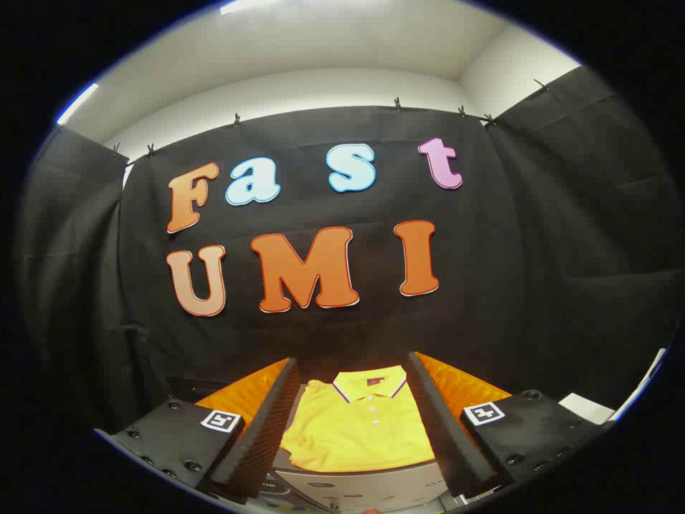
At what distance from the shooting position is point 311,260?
874mm

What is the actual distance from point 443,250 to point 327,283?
0.501 metres

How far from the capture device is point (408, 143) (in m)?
0.925

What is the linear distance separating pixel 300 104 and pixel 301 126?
20.4cm

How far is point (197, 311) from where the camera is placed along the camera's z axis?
84.3 centimetres

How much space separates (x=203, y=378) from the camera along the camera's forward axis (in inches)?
32.24

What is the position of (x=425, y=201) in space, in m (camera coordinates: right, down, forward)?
(0.352, -0.272, 0.911)

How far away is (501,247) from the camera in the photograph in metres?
0.904

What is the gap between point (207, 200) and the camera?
86.6 cm

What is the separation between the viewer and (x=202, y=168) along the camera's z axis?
2.852ft

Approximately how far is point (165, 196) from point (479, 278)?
5.174 feet

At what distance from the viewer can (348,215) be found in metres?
0.888

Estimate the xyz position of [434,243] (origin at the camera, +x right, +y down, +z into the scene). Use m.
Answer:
(0.379, -0.064, 0.900)

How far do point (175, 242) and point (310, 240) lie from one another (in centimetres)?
64.8

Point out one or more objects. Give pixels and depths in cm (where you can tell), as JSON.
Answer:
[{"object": "yellow polo shirt", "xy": [357, 428]}, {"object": "black cloth wall", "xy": [529, 285], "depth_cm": 86.8}]
